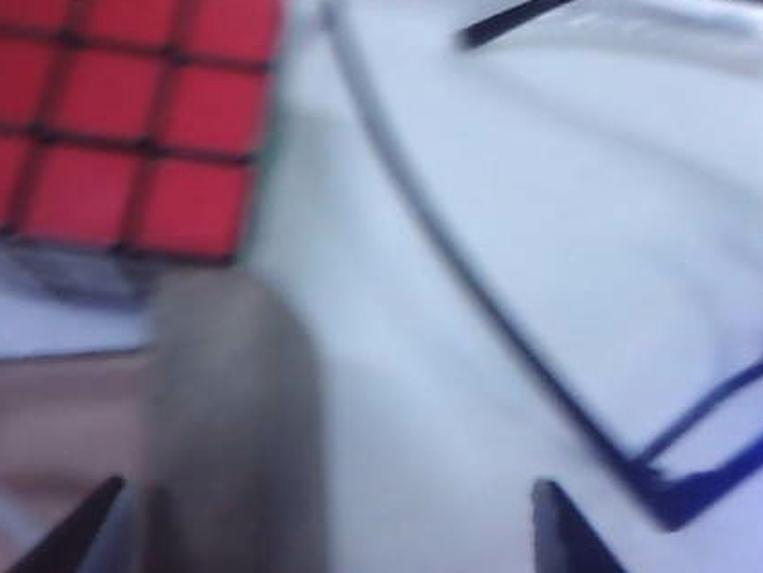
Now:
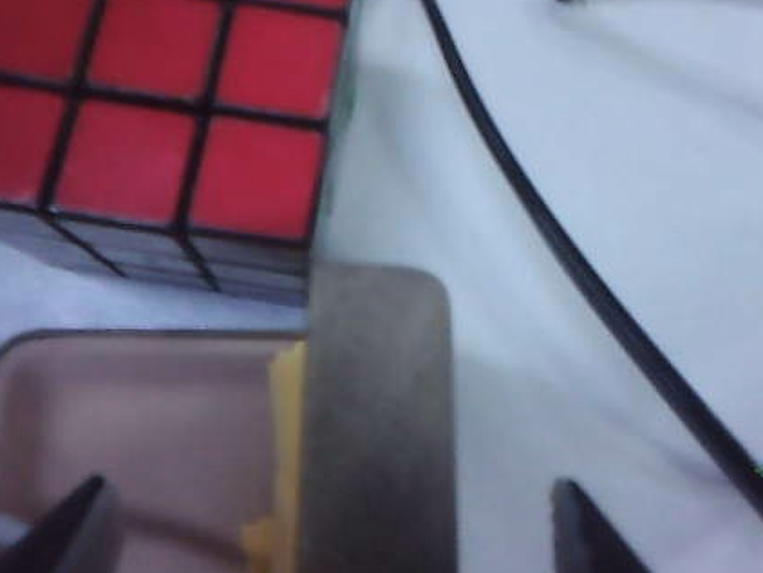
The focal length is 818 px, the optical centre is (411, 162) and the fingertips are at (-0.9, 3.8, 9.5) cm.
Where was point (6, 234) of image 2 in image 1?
out of view
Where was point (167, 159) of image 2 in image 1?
[112, 192]
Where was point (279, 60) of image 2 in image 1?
[211, 108]
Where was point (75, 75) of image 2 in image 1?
[36, 122]
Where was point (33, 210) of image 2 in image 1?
out of view
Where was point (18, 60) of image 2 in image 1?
out of view
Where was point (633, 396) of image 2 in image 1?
[519, 391]
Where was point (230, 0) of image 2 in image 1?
[171, 58]
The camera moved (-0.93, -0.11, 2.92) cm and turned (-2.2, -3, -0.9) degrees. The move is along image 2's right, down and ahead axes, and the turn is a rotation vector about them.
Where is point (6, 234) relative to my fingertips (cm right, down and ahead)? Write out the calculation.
In image 1: out of view, so can't triangulate
Depth by eye ≈ 13.4 cm
Right of the camera = (x - centre x) × depth / focal length = (6 - 411) × 13.4 / 818 = -6.6 cm
Down from the camera = (y - centre y) × depth / focal length = (234 - 162) × 13.4 / 818 = 1.2 cm
Offset = (right, down, depth) - fingertips = (-6.6, 1.2, 13.4) - (-0.9, 3.8, 9.5) = (-5.7, -2.6, 3.9) cm
Between the fingers? no
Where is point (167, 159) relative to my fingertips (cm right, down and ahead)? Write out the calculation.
In image 1: (112, 192)
Lens distortion: small
Corrected for the turn = (112, 192) rotated by (2.2, 3, 0.9) degrees = (160, 156)
Parallax in x = 160 - 167 = -7 px, too small to triangulate
Depth by eye ≈ 11.8 cm
Right of the camera = (x - centre x) × depth / focal length = (167 - 411) × 11.8 / 818 = -3.5 cm
Down from the camera = (y - centre y) × depth / focal length = (159 - 162) × 11.8 / 818 = 0.0 cm
Offset = (right, down, depth) - fingertips = (-3.5, 0.0, 11.8) - (-0.9, 3.8, 9.5) = (-2.6, -3.8, 2.3) cm
Between the fingers? no
